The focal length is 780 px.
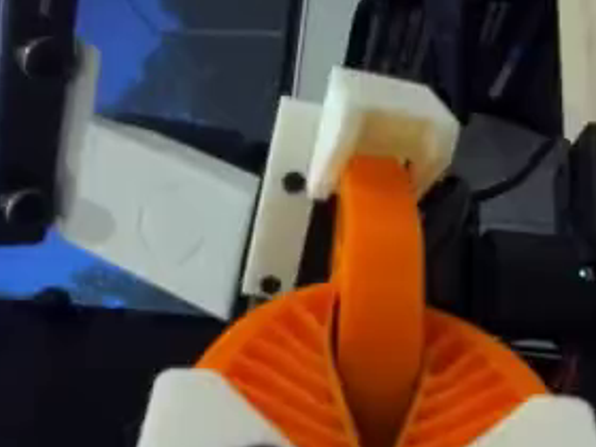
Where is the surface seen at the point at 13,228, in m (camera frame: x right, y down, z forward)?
(-0.119, 0.003, 0.338)

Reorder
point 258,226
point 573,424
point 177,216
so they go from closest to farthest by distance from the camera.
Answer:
1. point 573,424
2. point 258,226
3. point 177,216

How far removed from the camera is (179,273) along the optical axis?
314 millimetres

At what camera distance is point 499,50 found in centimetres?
185.7

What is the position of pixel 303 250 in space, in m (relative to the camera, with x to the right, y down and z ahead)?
(0.002, 0.010, 0.280)

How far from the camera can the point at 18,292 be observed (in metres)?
2.45

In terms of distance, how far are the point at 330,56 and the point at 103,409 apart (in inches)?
54.86

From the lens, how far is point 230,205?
0.984 feet

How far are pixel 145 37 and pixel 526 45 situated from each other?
1445 mm

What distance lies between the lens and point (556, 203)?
497mm

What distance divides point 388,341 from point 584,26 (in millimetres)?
445

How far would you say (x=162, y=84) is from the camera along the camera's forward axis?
8.889 ft

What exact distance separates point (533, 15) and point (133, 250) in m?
1.61

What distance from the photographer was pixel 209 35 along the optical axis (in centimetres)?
277.7

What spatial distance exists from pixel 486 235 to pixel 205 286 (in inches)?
7.40

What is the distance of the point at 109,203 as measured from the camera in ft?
1.07

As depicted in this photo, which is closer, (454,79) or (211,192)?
(211,192)

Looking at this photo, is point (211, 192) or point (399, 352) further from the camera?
point (211, 192)

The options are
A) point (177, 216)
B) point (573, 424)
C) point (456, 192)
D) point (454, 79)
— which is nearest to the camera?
point (573, 424)

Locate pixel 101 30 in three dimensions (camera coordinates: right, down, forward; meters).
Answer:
(-0.673, -0.661, 2.770)

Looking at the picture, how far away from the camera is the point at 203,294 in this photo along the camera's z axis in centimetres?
31.0

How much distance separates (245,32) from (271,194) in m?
2.59

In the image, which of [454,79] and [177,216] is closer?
[177,216]
